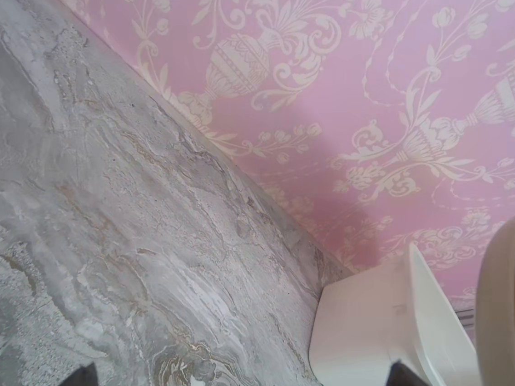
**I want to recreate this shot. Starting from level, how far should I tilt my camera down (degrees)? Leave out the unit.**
31

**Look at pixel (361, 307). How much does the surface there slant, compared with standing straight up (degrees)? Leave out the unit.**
6

